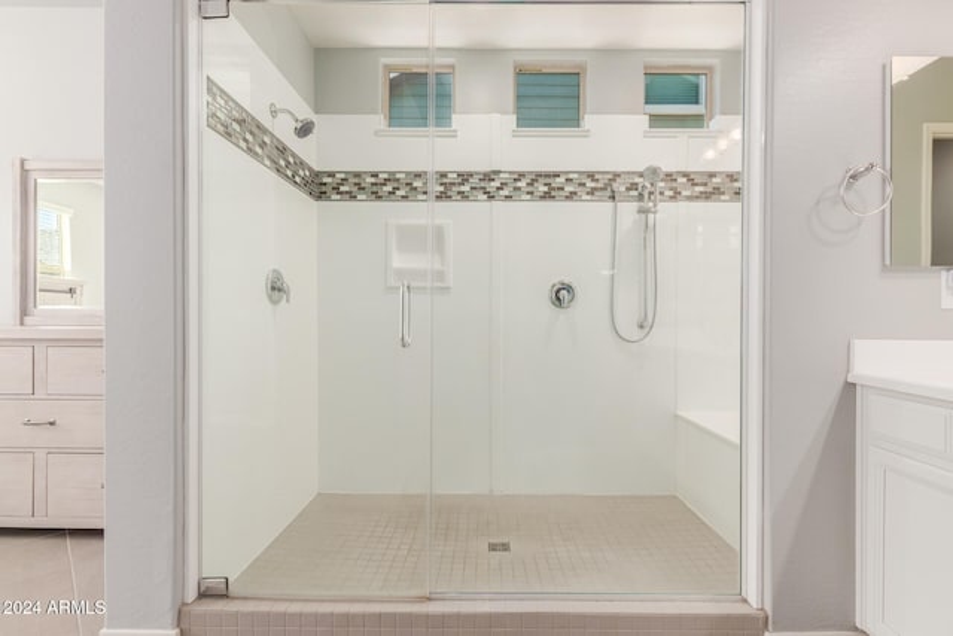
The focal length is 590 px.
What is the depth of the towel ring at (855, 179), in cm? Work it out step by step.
Opposite edges: (865, 163), (865, 217)
Actual size ≈ 16.1 cm
Size in pixels = 217 − 163 = 54 px
Depth = focal length × actual size ÷ size in pixels = 590 × 16.1 ÷ 54 = 175.9 cm
